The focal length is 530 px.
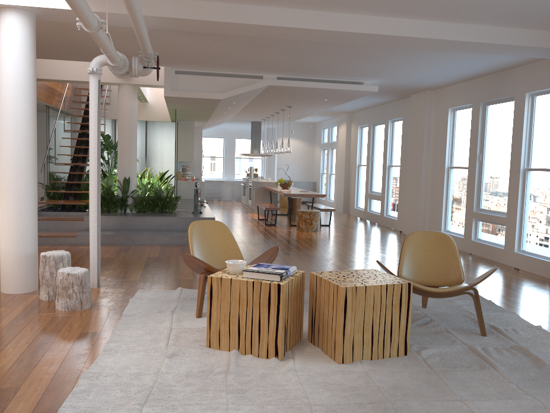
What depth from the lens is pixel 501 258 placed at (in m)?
7.42

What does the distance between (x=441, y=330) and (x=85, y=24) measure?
137 inches

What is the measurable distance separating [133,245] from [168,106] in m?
2.86

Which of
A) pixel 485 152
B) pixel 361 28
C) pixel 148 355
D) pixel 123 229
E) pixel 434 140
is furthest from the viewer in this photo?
pixel 434 140

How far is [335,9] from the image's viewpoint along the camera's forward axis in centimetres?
507

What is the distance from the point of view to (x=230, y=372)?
10.5 feet

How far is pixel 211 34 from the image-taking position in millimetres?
5876

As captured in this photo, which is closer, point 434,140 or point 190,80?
point 190,80

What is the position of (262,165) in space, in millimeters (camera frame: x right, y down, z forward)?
(-437, -1424, 18456)

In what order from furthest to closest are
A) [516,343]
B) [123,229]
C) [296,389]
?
1. [123,229]
2. [516,343]
3. [296,389]

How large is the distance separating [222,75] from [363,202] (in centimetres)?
622

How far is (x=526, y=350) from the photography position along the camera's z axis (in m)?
3.73

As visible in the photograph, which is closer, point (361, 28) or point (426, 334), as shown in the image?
point (426, 334)

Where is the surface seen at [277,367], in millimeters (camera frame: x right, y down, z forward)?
(19, 1027, 3346)

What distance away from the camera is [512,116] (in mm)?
7339

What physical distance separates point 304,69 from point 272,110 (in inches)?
176

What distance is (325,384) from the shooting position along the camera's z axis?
10.2 feet

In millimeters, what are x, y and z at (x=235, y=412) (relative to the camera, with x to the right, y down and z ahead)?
(-206, 1063, 2716)

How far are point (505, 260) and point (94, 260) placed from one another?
17.8 feet

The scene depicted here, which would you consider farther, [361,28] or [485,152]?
[485,152]

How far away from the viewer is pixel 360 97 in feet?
30.6

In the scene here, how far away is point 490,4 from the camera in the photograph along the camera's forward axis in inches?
188

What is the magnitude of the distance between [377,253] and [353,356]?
456 cm
